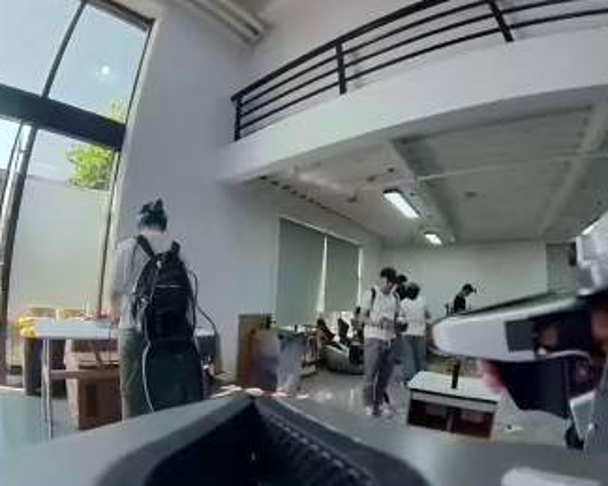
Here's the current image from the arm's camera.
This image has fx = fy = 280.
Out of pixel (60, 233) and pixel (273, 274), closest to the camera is pixel (60, 233).
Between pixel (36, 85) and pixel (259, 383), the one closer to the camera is pixel (36, 85).
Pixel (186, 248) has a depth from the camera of 3.1 m.
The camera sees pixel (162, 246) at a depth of 1.5 m.
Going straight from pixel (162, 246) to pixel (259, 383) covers 2.8 m.
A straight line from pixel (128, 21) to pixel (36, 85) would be 1.6 m long.
